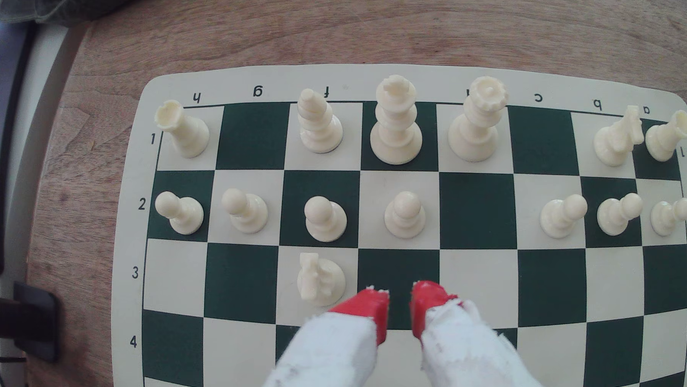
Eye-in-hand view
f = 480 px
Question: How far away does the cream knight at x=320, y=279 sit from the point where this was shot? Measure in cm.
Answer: 19.0 centimetres

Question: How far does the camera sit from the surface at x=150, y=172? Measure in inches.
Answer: 9.4 inches

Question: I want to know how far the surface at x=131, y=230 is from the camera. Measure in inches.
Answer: 9.1 inches

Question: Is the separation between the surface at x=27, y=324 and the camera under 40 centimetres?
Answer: yes

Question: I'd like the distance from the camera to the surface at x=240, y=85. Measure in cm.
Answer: 24.8 centimetres

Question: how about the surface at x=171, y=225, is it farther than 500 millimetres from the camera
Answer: no

